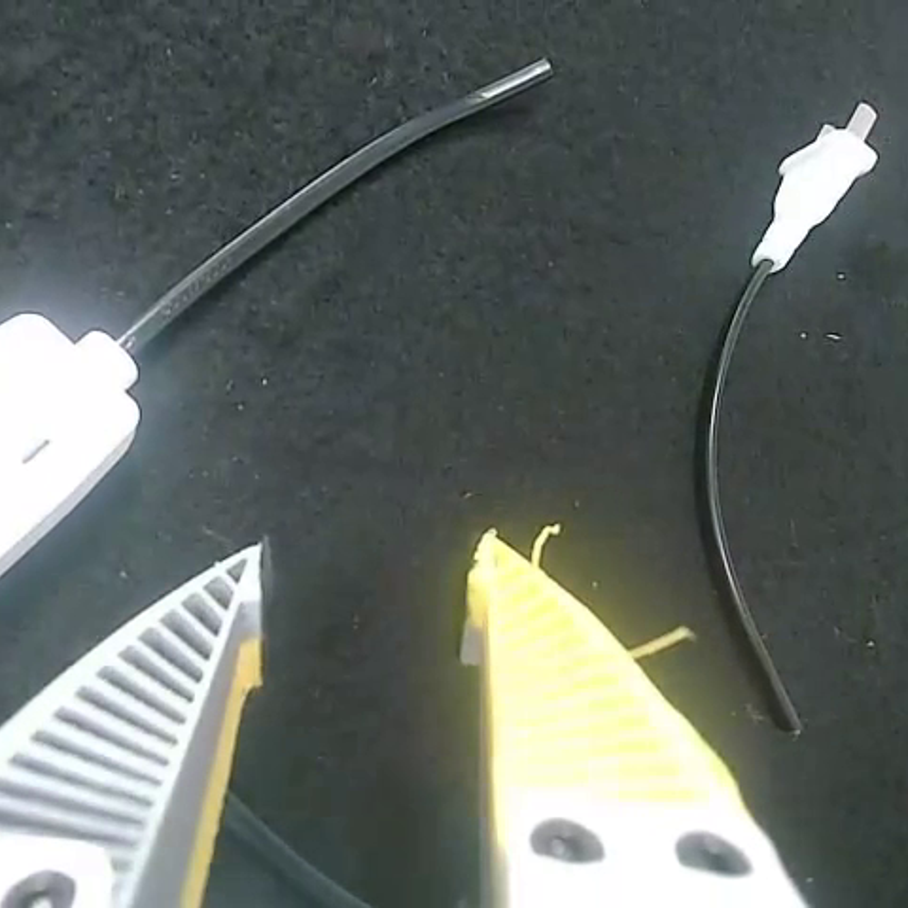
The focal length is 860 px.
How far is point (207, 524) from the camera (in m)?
0.162
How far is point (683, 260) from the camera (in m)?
0.227
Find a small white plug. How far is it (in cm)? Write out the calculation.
Location: (820, 171)
Endpoints: (784, 160), (835, 206)
Span in pixels = sqrt((835 - 784)**2 + (206 - 160)**2) = 69 px
Physical span ~ 1.9 cm
Distance from the camera = focal length * physical span / span in pixels = 860 * 1.9 / 69 = 23.7 cm
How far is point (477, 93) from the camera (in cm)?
20.0
